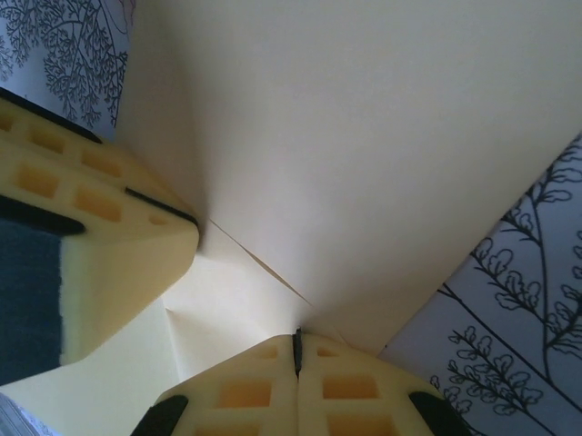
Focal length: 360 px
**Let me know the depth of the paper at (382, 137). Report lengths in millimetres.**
~68 millimetres

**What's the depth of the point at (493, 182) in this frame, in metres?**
~0.060 metres

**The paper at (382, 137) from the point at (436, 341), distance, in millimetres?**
~44 millimetres

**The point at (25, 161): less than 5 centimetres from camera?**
Nope

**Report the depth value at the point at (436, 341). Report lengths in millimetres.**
~74 millimetres

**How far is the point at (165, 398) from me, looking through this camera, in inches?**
~2.5 inches

